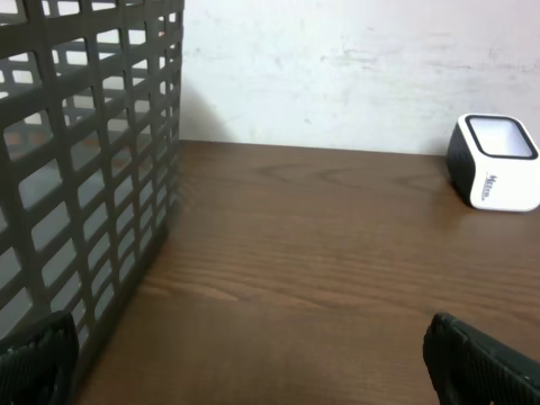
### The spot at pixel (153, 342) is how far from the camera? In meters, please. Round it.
0.28

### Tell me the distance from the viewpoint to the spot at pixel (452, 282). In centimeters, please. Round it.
36

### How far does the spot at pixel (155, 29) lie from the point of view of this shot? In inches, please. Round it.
10

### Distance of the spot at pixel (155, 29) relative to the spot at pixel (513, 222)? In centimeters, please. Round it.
45

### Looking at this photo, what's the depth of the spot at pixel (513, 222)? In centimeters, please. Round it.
46

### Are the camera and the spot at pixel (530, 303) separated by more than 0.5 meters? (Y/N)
N.

